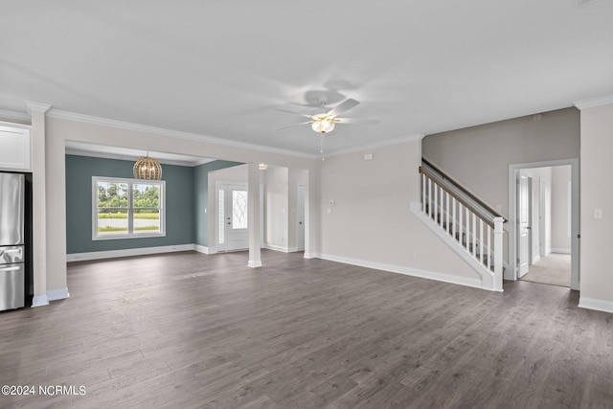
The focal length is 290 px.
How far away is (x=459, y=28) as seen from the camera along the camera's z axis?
2.27m

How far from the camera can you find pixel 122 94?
3.56 m

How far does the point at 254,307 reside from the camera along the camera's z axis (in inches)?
153

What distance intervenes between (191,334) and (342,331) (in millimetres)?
1594

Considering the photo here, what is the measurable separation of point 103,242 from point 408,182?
7.64m

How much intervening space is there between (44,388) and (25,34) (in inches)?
108

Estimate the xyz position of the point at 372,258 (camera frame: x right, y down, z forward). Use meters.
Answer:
(1.44, 1.18, 6.44)

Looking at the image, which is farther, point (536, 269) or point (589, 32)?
point (536, 269)

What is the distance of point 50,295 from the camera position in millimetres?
4172

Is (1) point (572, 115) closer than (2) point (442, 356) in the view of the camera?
No

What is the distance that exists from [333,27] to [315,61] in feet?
1.76

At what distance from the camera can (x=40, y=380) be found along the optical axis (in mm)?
2256

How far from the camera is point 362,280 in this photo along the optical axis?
5355 mm

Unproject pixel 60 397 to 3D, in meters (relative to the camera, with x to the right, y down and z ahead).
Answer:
(-1.72, 1.35, 2.05)

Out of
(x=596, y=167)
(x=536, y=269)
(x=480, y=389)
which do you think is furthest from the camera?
(x=536, y=269)

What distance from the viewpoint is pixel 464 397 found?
2072mm

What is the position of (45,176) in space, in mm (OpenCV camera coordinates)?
(-3655, -389, 4105)

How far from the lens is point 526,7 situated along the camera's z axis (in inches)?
80.0

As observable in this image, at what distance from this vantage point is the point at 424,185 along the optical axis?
5.71 metres

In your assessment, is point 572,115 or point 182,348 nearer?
point 182,348

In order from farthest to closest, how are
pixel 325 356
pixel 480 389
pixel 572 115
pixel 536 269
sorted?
pixel 536 269 > pixel 572 115 > pixel 325 356 > pixel 480 389

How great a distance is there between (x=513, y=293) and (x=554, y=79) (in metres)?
3.07

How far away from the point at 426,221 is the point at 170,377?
475cm
